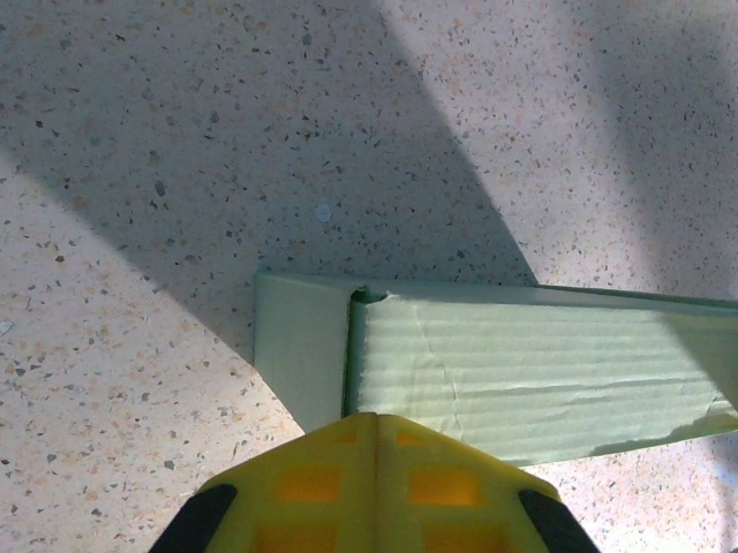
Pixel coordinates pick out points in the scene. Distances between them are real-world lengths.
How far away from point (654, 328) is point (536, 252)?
12.0cm

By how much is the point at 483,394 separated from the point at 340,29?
6.40 inches

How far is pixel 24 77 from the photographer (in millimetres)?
147

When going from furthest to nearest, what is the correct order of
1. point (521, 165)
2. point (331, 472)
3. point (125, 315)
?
point (521, 165) → point (125, 315) → point (331, 472)

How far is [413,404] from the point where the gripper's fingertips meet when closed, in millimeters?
11

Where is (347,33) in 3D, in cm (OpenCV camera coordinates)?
(-0.9, -10.4, 19.1)

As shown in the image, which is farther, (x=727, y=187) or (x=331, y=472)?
(x=727, y=187)

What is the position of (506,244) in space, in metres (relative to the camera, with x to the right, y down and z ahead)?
(0.071, -0.016, 0.233)

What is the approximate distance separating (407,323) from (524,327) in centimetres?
3.2

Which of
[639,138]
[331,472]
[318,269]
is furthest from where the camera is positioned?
[639,138]

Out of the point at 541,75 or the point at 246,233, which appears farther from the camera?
the point at 541,75

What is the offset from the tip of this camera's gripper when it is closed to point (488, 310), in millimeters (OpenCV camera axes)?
(26, -26, 8)

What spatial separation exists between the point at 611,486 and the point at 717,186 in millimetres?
215

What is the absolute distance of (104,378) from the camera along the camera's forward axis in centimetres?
16.1

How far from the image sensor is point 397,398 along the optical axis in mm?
95

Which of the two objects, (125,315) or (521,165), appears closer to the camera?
(125,315)

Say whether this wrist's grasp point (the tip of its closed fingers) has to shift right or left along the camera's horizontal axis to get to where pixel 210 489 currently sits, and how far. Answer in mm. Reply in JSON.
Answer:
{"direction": "left", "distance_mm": 23}

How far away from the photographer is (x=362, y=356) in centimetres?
9.1

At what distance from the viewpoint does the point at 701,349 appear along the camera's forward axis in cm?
13.6

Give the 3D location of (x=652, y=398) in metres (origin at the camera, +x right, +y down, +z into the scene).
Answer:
(0.082, 0.036, 0.129)

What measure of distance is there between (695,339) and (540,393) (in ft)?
0.20

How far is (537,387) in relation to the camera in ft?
0.36

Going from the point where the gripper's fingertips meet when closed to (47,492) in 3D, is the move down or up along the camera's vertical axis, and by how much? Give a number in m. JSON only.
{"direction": "down", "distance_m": 0.042}

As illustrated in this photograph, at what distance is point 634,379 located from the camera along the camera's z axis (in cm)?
12.5

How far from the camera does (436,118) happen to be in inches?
8.33

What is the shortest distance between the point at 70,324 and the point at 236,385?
0.06 m

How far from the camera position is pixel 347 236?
19.7cm
